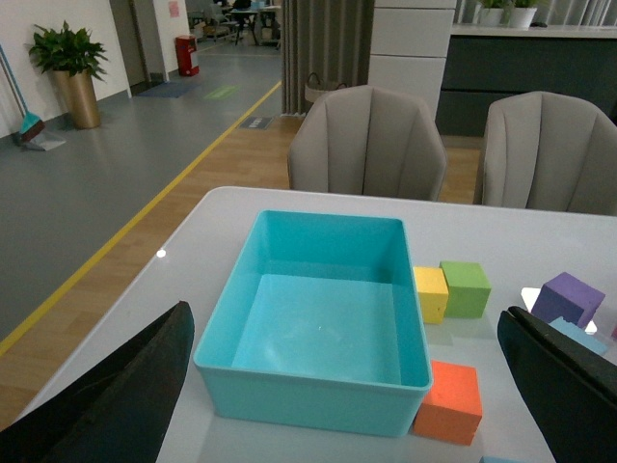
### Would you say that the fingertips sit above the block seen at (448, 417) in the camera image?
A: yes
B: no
A: yes

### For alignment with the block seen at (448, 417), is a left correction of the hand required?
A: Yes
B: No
B: No

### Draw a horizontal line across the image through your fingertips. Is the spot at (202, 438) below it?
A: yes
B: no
A: yes

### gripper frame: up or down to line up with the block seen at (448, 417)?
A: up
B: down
B: down

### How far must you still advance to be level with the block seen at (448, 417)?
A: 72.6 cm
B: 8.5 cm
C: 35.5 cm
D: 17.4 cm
D: 17.4 cm

